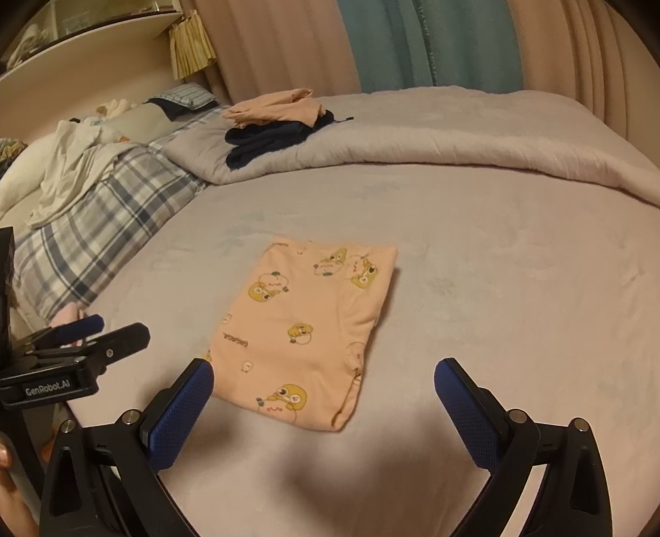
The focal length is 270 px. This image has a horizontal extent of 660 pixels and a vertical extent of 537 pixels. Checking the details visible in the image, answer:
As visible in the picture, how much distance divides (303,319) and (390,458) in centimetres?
15.3

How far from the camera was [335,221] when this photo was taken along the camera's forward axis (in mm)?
436

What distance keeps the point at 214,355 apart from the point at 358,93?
1.235 m

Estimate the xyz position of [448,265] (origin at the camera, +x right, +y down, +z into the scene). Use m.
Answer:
(0.145, -0.005, 0.301)

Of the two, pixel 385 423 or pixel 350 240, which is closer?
pixel 385 423

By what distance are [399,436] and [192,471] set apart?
0.663 feet

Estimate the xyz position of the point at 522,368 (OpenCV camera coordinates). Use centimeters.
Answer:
(17.7, 8.8, 18.2)

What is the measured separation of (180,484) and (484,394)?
0.279 m

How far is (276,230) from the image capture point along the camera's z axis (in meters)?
0.468

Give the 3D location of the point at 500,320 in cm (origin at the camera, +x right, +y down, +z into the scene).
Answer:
(17.5, 5.1, 22.7)

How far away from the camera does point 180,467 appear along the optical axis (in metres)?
0.179

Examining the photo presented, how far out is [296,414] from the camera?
7.72 inches

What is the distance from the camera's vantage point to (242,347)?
0.839 ft

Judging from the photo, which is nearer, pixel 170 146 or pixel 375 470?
pixel 375 470

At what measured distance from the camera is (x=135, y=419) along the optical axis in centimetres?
5.7

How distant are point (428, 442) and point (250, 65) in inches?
64.61

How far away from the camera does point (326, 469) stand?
0.168 meters

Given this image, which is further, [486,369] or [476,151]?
[476,151]

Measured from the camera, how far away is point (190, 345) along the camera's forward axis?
30.8 centimetres

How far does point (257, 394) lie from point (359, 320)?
0.385ft

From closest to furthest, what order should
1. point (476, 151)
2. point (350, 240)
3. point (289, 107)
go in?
point (350, 240), point (476, 151), point (289, 107)

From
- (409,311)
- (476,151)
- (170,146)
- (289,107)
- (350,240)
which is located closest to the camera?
(409,311)

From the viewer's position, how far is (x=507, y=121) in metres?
0.520
